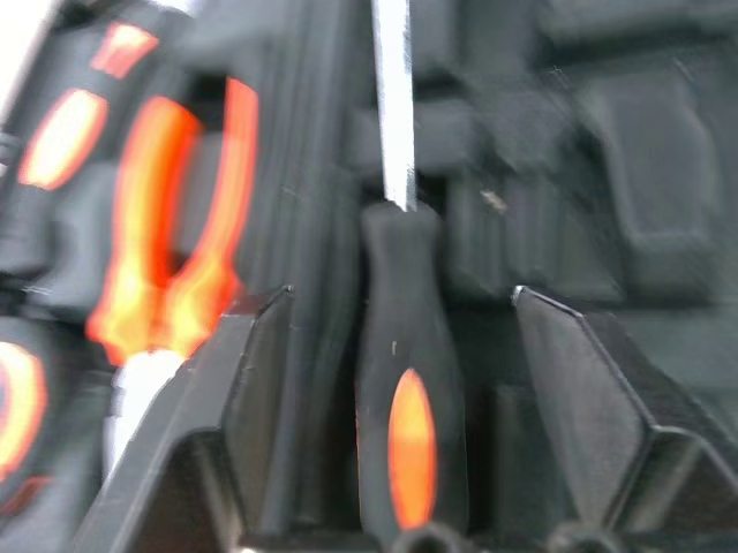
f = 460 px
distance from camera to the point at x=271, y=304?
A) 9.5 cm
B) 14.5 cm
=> A) 9.5 cm
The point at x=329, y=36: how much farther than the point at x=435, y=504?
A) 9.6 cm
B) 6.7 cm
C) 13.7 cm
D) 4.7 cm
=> D) 4.7 cm
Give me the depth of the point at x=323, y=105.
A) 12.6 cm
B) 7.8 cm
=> A) 12.6 cm
